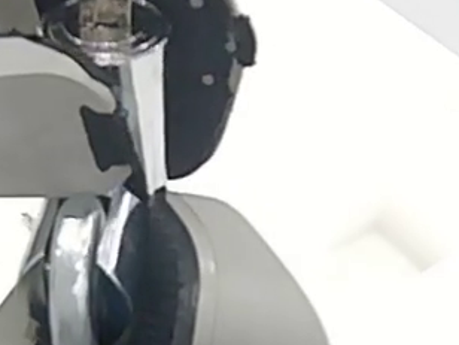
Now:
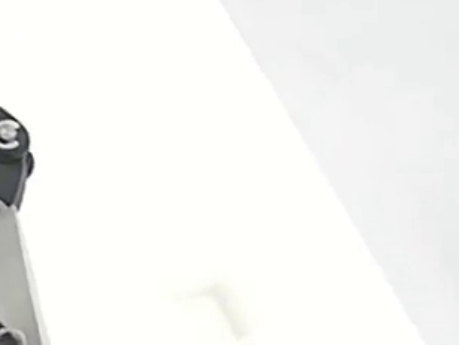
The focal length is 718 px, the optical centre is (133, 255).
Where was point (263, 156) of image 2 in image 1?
[386, 65]
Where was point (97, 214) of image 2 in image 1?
[208, 179]
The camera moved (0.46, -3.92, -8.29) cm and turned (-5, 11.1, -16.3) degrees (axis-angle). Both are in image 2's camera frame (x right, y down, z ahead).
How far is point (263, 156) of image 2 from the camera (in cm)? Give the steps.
Same point in image 1: (386, 65)
Lens distortion: small
Corrected for the turn = (386, 65) rotated by (5, -11.1, 16.3) degrees = (293, 67)
Shift in y = 67 − 156 = -89 px
Pixels from centre = 67 − 255 = -188 px
Depth = (focal length × move down − pixels from centre × move ahead) ÷ shift = (718 × (-3.92) − (-188) × (-8.29)) ÷ (-89) = (-2814.56 − 1558.52) ÷ (-89) = -4373.08 ÷ (-89) = 49.1 cm
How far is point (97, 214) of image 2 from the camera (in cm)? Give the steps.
Same point in image 1: (208, 179)
Lens distortion: small
Corrected for the turn = (208, 179) rotated by (5, -11.1, 16.3) degrees = (98, 121)
Shift in y = 121 − 214 = -93 px
Pixels from centre = 121 − 255 = -134 px
Depth = (focal length × move down − pixels from centre × move ahead) ÷ shift = (718 × (-3.92) − (-134) × (-8.29)) ÷ (-93) = (-2814.56 − 1110.86) ÷ (-93) = -3925.42 ÷ (-93) = 42.2 cm
